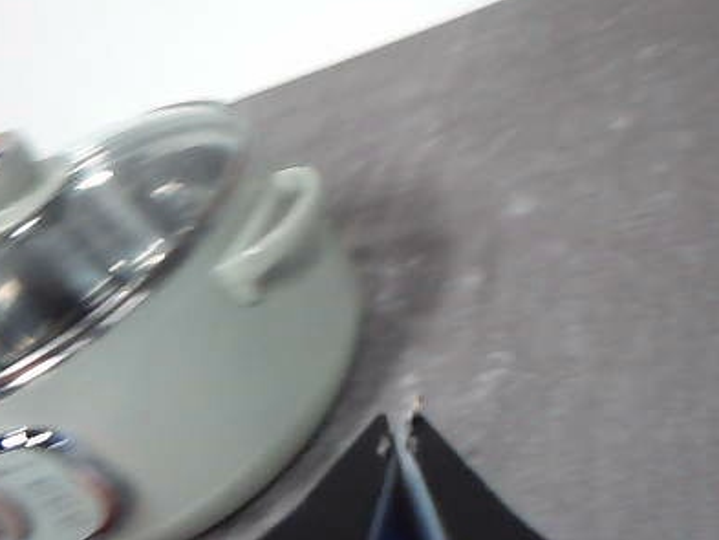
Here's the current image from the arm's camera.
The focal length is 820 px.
- the surface at column 507, row 346 observed depth (inches): 16.4
- the surface at column 343, row 165 observed depth (inches): 26.2
- depth order the surface at column 408, row 354 vs the surface at column 672, row 436 - farther: surface at column 408, row 354
- the surface at column 105, row 356 z distance from camera (inches): 13.5
- depth of the surface at column 81, row 334 (inches): 13.4
- Euclidean the surface at column 538, row 431–the surface at column 672, row 436 (inches): 2.3
- lens-to-surface at column 538, row 431 distance (inches): 14.5
